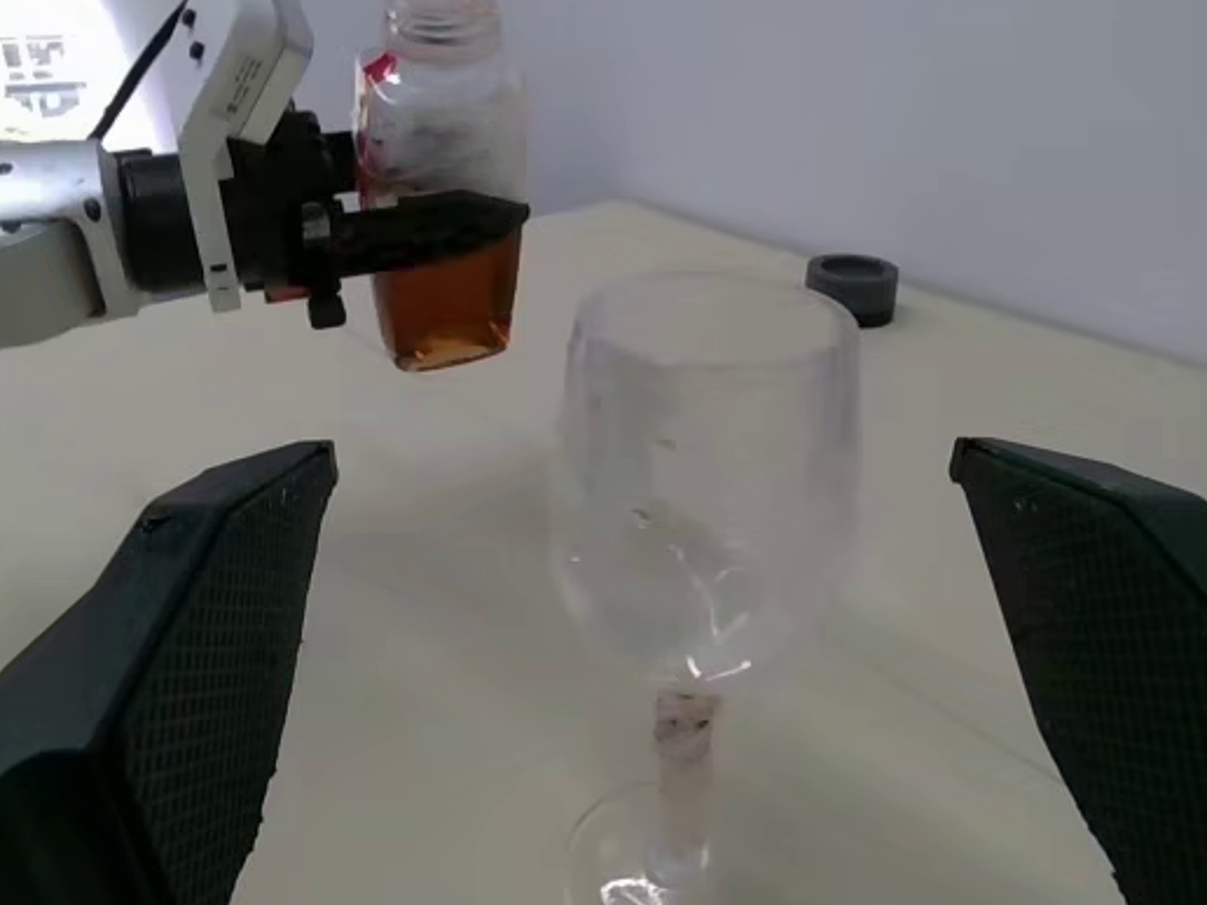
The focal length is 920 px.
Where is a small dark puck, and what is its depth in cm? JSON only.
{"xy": [857, 279], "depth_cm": 59.2}
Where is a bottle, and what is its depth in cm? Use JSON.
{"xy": [440, 125], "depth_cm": 29.5}
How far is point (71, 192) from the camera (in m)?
0.278
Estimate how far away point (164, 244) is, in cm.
29.0
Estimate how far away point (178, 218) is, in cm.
28.8
